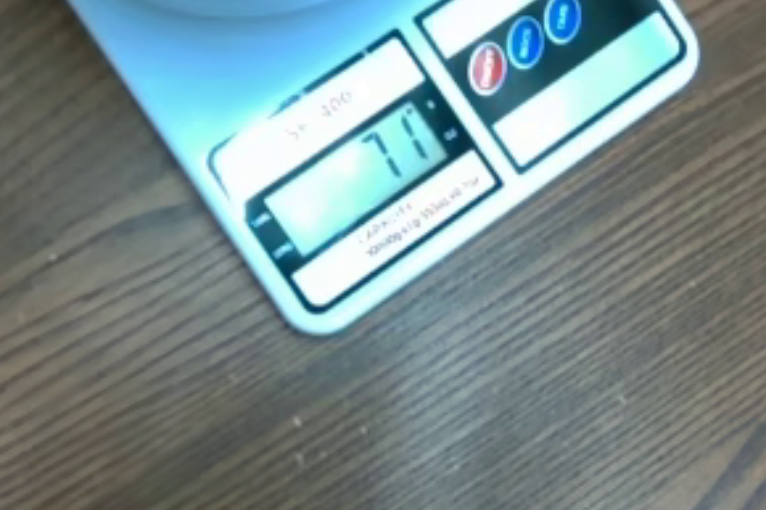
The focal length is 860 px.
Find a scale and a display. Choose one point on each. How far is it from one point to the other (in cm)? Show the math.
Scale: at (379, 88), depth ≈ 24.9 cm
Display: at (389, 151), depth ≈ 24.8 cm
Difference across the image ≈ 1.9 cm
Depth difference = 24.9 - 24.8 = 0.1 cm
Distance = √(difference across the image² + depth difference²) = √(1.9² + 0.1²) = 1.9 cm
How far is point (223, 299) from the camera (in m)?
0.256
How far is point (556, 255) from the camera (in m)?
0.266
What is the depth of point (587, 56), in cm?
25.8
